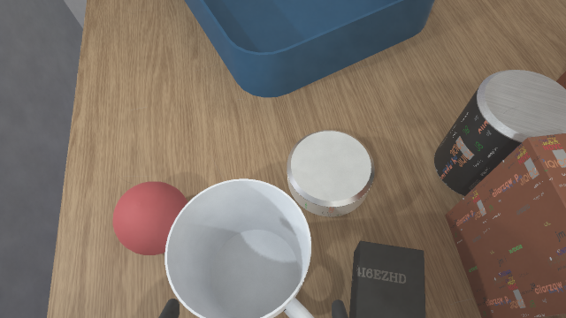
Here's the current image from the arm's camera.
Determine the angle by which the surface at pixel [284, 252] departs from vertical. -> 90°
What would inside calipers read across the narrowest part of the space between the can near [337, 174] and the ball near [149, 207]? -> 97 millimetres
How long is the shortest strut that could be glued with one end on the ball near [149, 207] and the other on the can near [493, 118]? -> 249 millimetres
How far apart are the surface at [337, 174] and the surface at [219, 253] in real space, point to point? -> 135 millimetres
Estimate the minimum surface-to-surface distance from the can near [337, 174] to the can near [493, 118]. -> 69 millimetres
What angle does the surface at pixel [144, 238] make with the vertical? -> 39°
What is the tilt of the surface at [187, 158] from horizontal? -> 0°
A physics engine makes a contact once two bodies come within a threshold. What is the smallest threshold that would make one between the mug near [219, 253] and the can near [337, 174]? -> 32 millimetres
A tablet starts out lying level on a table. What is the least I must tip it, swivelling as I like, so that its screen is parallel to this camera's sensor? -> 29°
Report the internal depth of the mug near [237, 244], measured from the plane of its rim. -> 95 millimetres
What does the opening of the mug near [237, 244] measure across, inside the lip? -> 97 millimetres
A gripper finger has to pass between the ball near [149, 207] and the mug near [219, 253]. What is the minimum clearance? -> 22 millimetres
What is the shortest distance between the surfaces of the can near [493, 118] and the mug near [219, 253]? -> 159 millimetres
